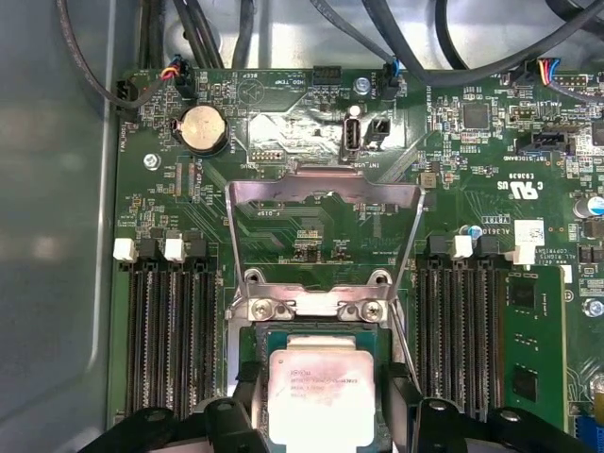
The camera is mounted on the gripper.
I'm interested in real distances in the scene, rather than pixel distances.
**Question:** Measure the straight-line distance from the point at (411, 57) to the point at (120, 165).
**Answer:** 13.2 centimetres

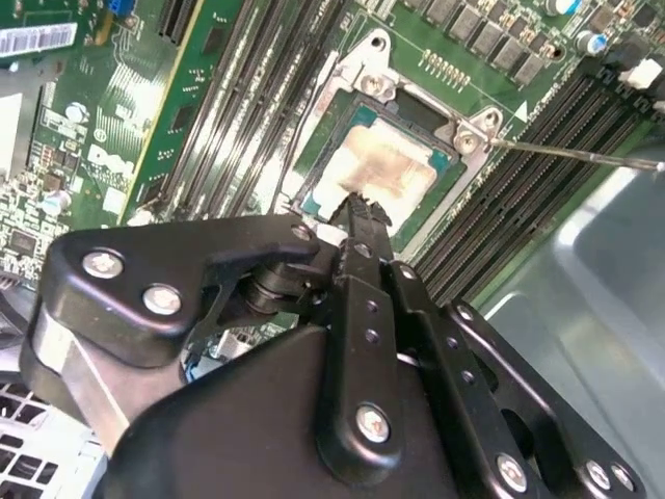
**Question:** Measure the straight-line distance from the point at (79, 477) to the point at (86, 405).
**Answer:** 20.3 centimetres

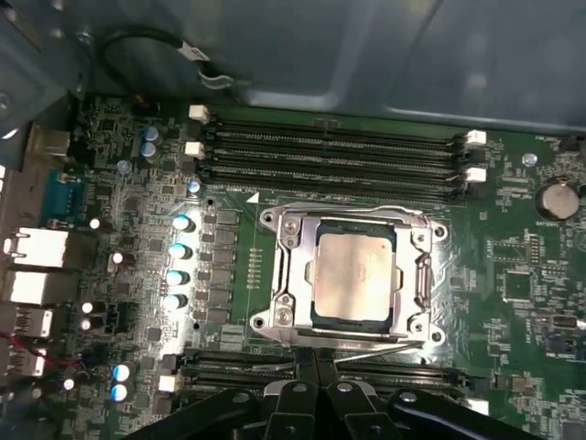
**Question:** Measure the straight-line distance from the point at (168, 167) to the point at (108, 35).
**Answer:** 6.9 centimetres

